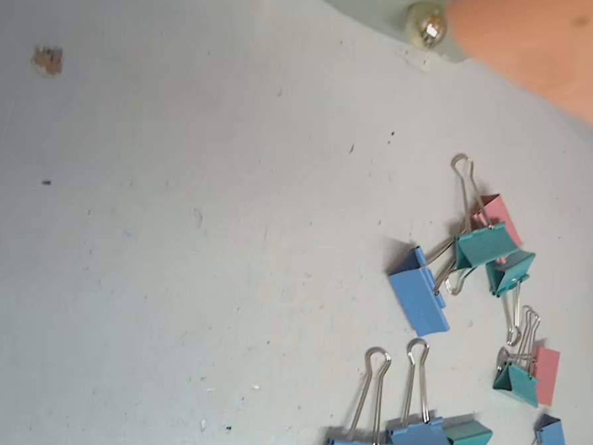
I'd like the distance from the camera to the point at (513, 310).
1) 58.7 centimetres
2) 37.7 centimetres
2) 37.7 centimetres
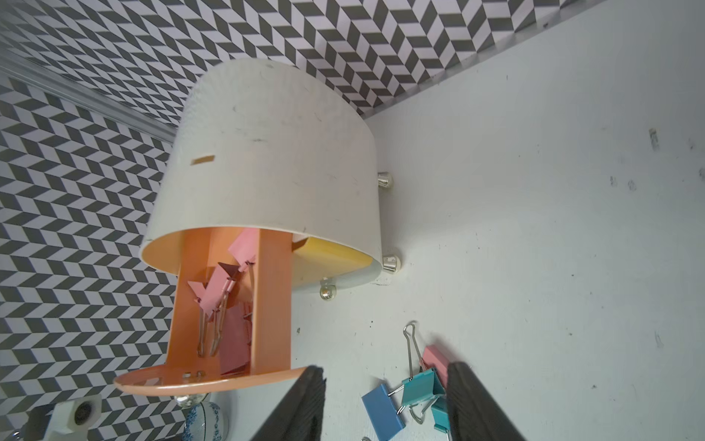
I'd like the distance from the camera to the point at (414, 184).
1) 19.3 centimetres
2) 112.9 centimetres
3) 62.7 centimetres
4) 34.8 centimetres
4) 34.8 centimetres
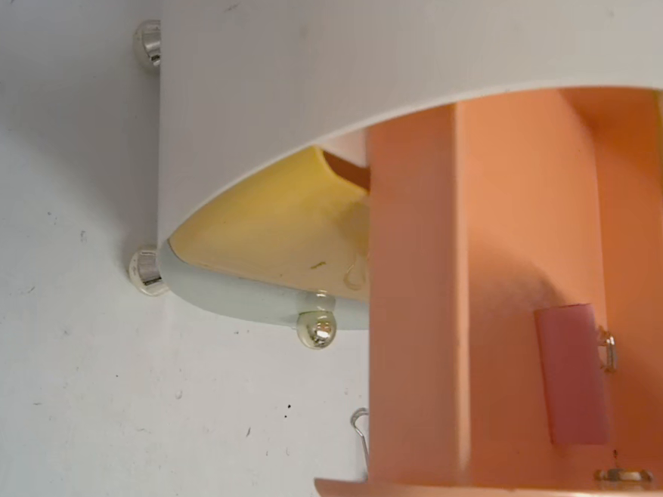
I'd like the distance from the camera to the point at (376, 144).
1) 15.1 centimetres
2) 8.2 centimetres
1) 15.1 centimetres
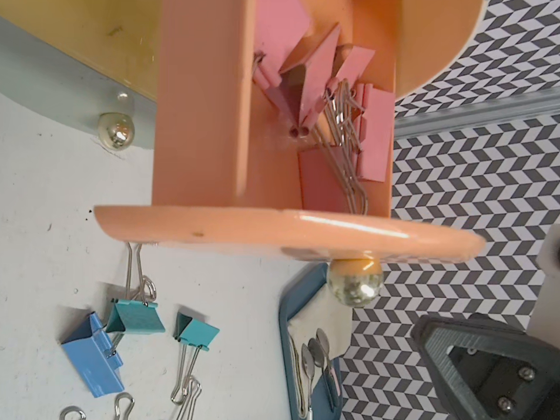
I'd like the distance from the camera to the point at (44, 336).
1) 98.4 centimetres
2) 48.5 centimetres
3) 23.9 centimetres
3) 23.9 centimetres
